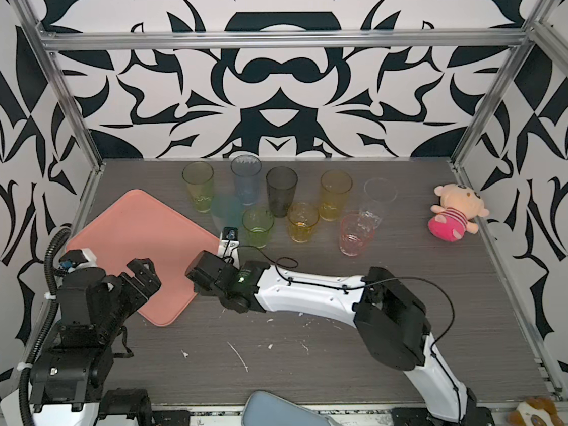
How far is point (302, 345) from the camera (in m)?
0.872
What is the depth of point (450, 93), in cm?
111.3
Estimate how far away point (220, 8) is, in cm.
92.0
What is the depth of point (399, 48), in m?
1.013
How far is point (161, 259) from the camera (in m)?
0.735
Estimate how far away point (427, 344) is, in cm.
56.4
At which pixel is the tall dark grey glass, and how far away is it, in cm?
(281, 181), 102.2 cm
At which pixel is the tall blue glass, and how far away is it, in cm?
(246, 168), 106.6 cm
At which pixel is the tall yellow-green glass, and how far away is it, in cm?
(197, 175), 101.5 cm
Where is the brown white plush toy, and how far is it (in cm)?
(535, 415), 74.8 cm
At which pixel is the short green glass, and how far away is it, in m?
(256, 222), 1.051 m
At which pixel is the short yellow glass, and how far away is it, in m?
(301, 217), 1.049 m
